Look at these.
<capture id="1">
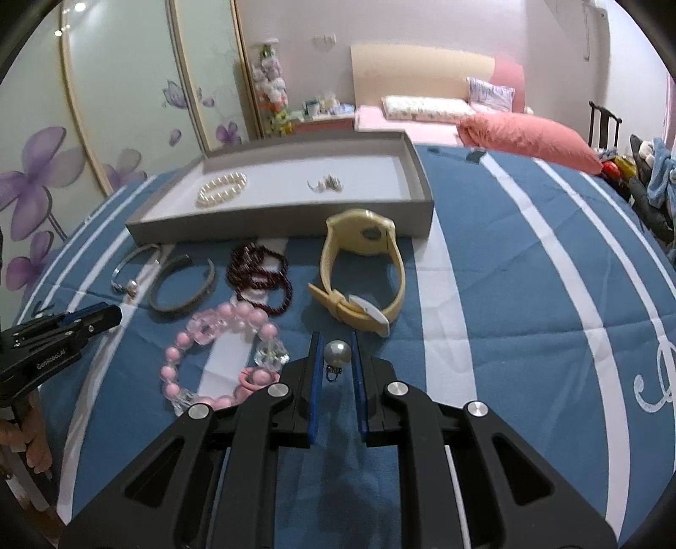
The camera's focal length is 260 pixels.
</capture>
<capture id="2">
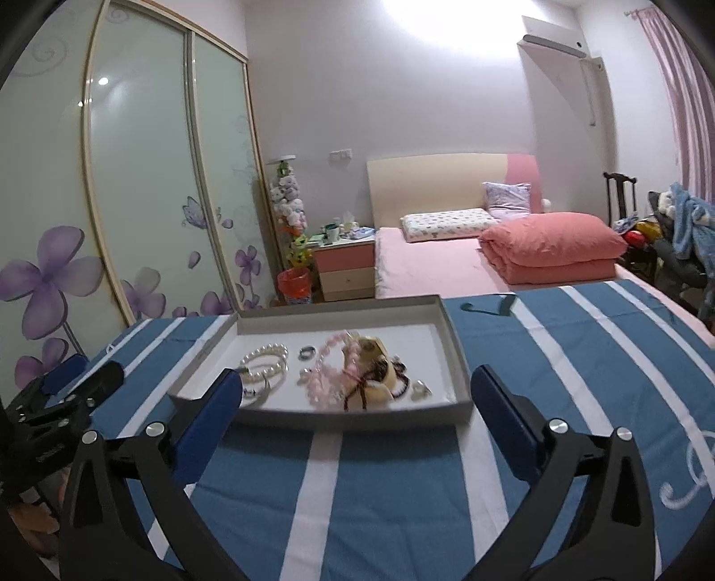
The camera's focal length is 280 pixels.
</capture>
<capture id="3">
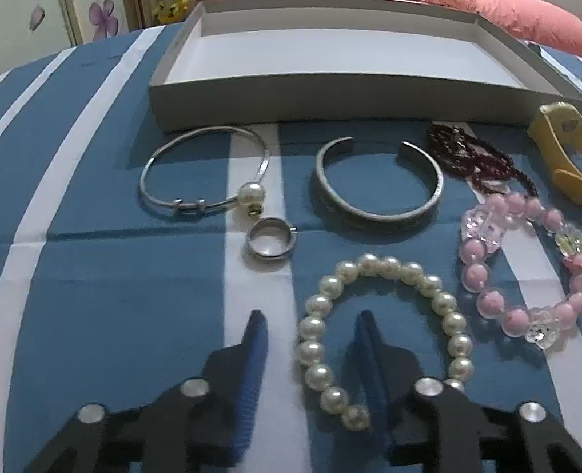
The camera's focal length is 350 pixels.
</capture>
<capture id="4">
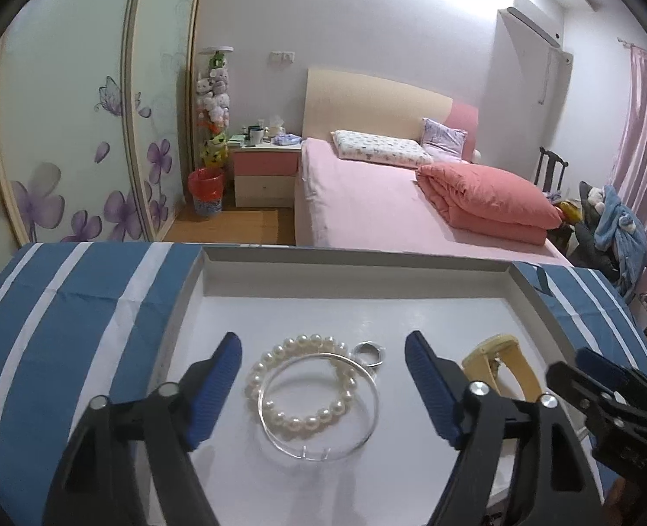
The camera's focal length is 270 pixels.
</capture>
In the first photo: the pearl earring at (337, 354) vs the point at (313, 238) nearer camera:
pearl earring at (337, 354)
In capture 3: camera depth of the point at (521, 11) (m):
0.87
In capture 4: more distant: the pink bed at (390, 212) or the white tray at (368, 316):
pink bed
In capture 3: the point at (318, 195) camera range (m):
0.17
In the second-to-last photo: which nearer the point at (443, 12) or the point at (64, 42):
point at (443, 12)
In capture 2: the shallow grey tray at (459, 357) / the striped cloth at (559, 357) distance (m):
0.14
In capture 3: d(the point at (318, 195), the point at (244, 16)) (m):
0.27
